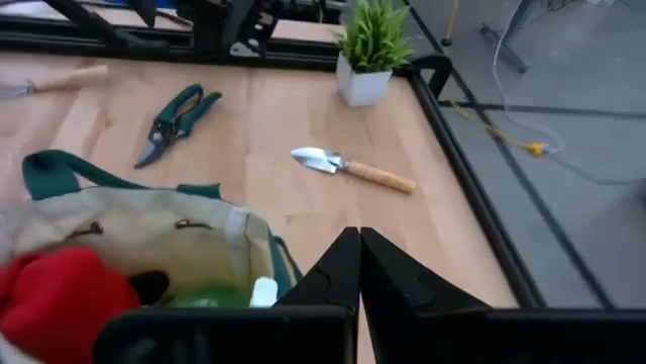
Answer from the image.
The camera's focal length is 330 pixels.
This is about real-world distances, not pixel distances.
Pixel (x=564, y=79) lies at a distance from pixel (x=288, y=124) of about 310 cm.
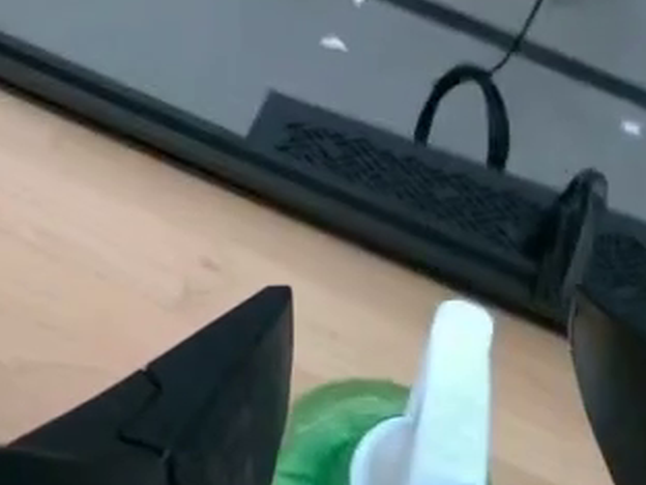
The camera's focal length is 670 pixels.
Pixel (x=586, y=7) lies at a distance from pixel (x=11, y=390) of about 181 cm.
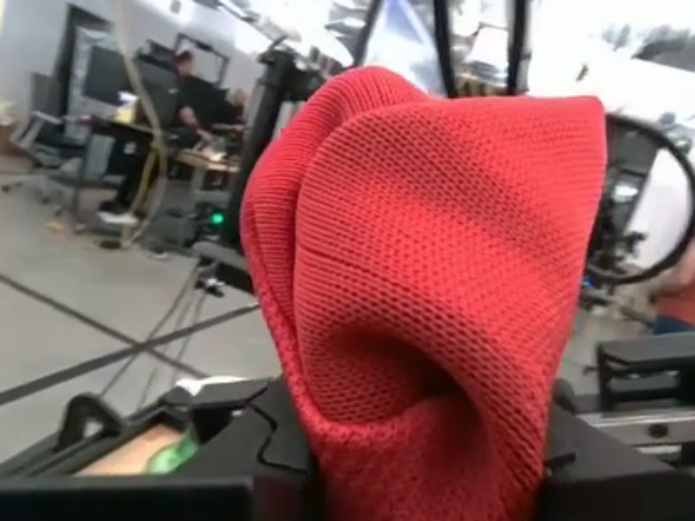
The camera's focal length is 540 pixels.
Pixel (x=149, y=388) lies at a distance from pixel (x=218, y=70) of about 368 cm.
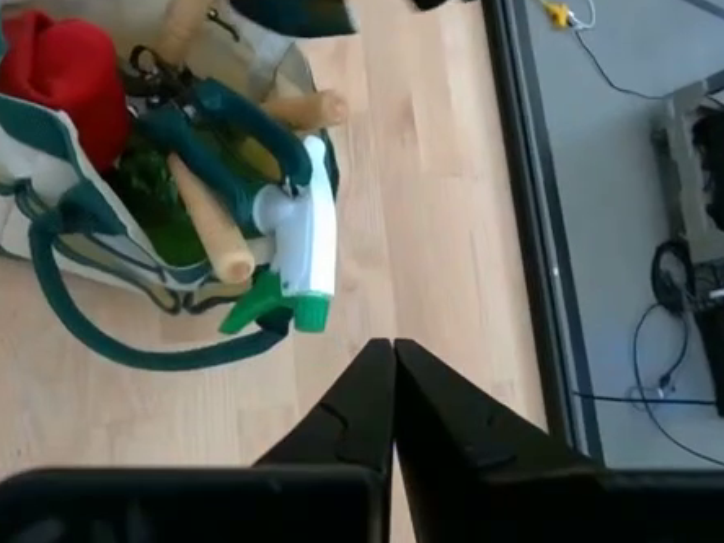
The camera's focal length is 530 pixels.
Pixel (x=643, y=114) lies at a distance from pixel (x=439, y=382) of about 265 cm.
